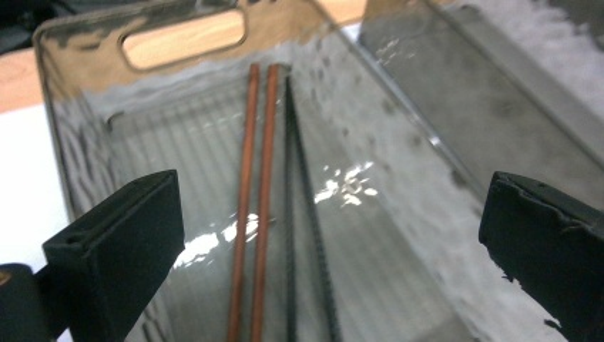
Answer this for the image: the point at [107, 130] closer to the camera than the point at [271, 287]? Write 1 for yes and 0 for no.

0

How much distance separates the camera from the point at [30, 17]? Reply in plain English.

The point at [30, 17] is at a depth of 1.104 m.

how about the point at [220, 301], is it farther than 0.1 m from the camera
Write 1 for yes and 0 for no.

1

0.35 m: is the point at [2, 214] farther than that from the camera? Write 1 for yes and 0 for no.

0

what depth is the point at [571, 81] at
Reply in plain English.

The point at [571, 81] has a depth from the camera of 0.276 m.

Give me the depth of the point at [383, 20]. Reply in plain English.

The camera is separated from the point at [383, 20] by 0.247 m.

